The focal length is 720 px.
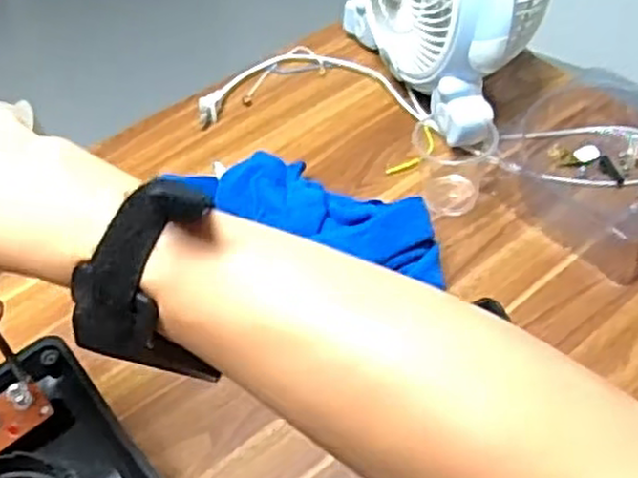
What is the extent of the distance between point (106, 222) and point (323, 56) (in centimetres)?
58.0

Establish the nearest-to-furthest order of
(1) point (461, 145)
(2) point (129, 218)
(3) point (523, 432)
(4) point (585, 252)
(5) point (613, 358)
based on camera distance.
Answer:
1. (3) point (523, 432)
2. (2) point (129, 218)
3. (5) point (613, 358)
4. (4) point (585, 252)
5. (1) point (461, 145)

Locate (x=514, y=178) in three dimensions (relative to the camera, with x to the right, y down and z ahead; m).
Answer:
(0.180, -0.056, 0.662)

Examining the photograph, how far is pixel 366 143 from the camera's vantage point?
0.717m

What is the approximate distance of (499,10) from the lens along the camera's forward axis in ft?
1.964

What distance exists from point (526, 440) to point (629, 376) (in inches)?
13.26

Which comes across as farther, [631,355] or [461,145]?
[461,145]

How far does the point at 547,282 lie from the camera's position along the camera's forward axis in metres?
0.581

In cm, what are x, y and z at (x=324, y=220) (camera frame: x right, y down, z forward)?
(0.4, -1.4, 55.6)

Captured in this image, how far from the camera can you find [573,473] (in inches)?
8.60

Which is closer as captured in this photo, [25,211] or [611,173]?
[25,211]

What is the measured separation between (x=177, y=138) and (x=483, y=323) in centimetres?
54.5

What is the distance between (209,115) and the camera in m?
0.754

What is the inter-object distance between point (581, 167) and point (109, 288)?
1.723ft

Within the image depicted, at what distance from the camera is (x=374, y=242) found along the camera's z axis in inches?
21.13

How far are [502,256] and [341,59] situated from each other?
1.091 ft

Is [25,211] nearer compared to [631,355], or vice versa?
[25,211]

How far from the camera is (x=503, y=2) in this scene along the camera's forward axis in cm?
59.4

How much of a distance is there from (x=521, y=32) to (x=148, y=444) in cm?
49.0

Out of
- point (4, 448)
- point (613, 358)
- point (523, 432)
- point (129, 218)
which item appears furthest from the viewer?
point (613, 358)

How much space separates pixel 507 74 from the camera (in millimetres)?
774

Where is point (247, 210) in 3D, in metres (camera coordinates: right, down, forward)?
(-0.060, -0.025, 0.610)

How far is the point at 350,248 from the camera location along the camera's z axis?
538 mm
